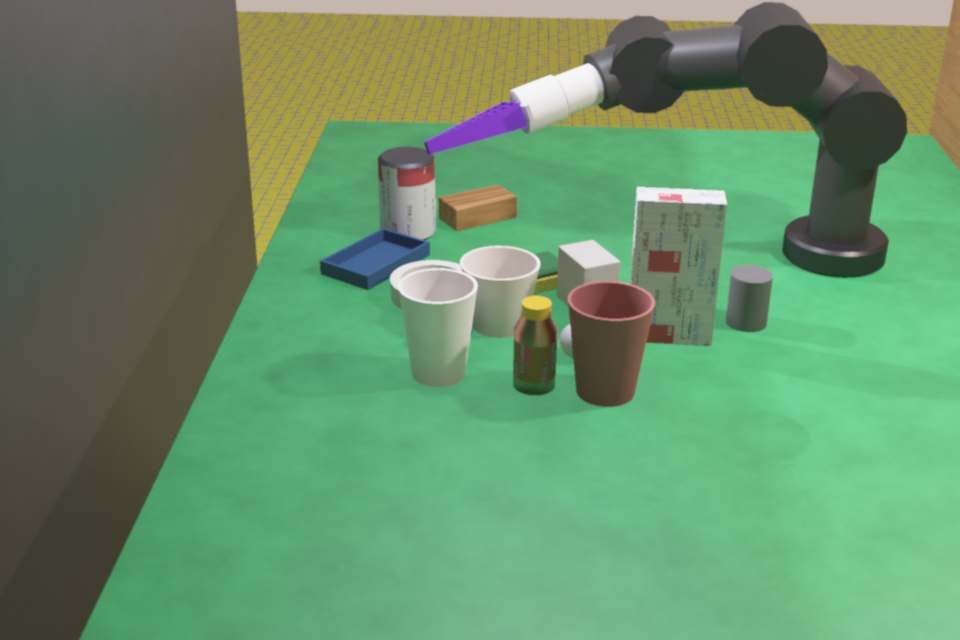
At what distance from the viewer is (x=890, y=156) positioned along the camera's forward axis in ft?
4.93

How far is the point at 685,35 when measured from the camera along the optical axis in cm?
155.0

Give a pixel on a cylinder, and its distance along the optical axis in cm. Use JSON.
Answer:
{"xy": [749, 298], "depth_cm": 142.1}

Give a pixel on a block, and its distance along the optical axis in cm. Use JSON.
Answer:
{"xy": [477, 207], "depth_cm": 168.7}

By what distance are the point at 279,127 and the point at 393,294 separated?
10.285ft

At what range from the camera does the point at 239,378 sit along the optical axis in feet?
4.40

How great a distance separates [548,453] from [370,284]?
0.41 meters

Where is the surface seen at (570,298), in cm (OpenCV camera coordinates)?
(9.2, -2.2, 127.5)

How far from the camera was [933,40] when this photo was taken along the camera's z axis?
18.371ft

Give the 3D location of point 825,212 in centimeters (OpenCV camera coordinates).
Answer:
(43.0, -13.4, 156.6)

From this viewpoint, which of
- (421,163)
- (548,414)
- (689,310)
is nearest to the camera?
(548,414)

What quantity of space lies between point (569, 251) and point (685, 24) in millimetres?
4600

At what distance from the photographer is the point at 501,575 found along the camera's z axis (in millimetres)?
1056

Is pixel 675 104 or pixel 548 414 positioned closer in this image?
pixel 548 414

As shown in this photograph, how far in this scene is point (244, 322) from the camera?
1.45 meters

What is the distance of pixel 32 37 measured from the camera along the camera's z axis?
120.9 cm

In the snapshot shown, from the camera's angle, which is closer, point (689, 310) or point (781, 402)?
point (781, 402)

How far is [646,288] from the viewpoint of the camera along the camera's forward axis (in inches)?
54.52

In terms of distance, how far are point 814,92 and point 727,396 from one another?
41.0cm
